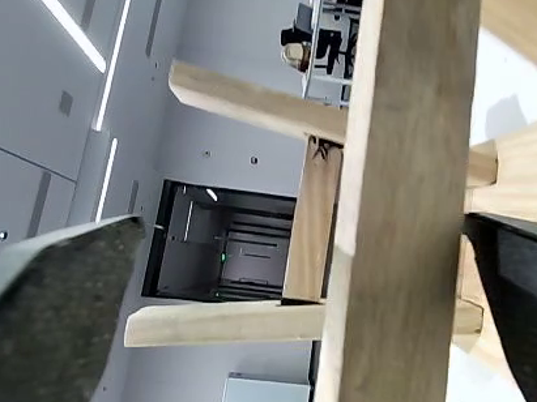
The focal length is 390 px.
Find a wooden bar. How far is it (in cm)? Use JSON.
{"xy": [380, 389], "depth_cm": 7.5}
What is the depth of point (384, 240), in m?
0.077
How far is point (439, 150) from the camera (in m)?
0.083
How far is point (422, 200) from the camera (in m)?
0.081
